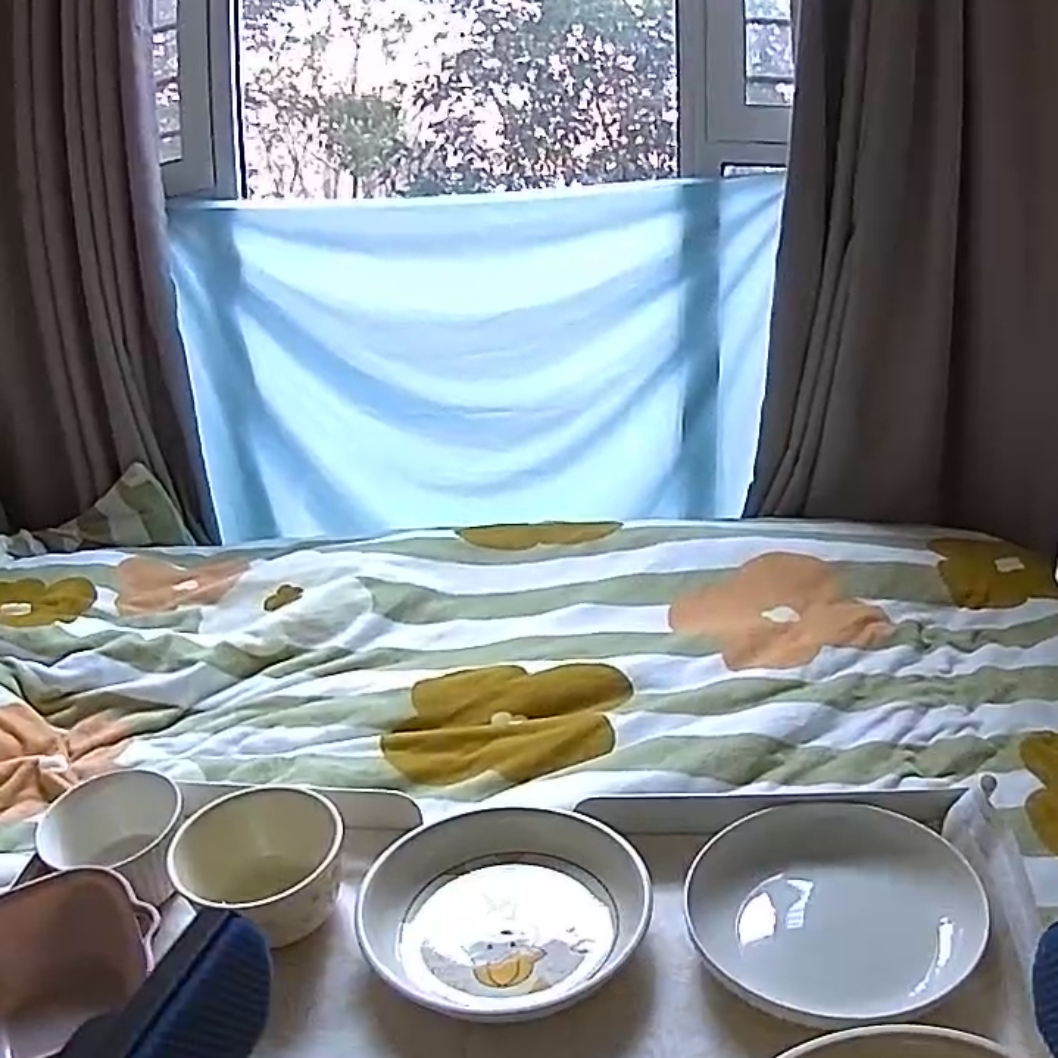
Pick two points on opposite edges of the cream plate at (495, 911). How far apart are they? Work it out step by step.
True span: about 17.1 cm
Opposite edges: (358, 914), (646, 914)
Span in the image = 646 - 358 = 288 px
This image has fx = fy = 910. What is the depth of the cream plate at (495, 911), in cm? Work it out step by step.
Depth = focal length * true span / span in the image = 910 * 17.1 / 288 = 54.0 cm
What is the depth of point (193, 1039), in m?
0.09
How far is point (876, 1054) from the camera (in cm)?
40.4
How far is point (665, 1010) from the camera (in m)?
0.47
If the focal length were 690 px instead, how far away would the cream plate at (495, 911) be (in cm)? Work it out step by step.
Depth = focal length * true span / span in the image = 690 * 17.1 / 288 = 41.0 cm
